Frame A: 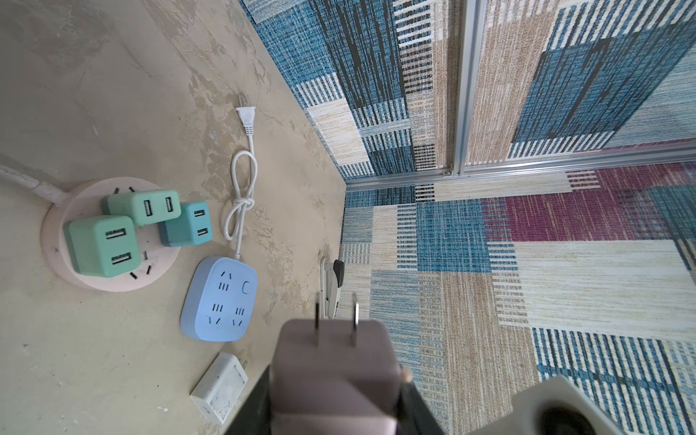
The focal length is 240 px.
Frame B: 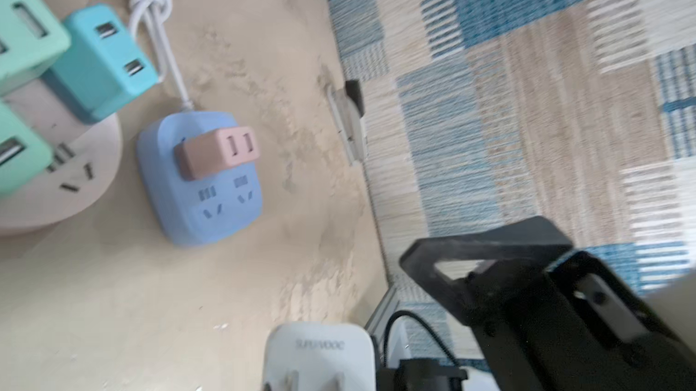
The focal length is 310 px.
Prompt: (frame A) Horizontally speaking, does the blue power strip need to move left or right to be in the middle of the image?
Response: right

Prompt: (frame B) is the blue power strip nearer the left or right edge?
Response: left

